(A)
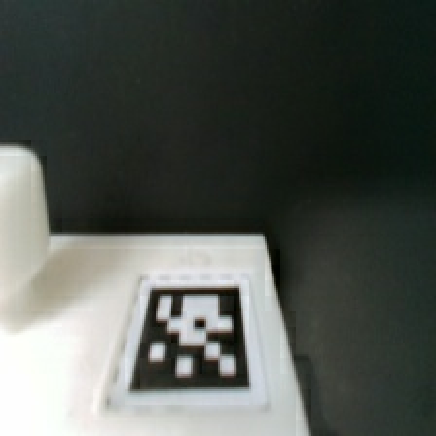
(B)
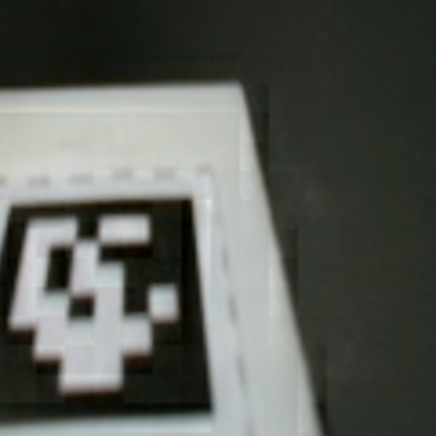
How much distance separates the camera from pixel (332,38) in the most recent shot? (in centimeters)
12.5 centimetres.
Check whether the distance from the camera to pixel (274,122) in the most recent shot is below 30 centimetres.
Yes.
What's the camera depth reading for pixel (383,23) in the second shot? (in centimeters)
12.5 centimetres.
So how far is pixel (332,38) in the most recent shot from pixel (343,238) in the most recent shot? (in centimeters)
2.9 centimetres.
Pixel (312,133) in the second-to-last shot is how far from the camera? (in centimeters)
9.5 centimetres.
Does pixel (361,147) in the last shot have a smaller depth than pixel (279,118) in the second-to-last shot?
No.
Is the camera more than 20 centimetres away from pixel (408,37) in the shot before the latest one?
No.
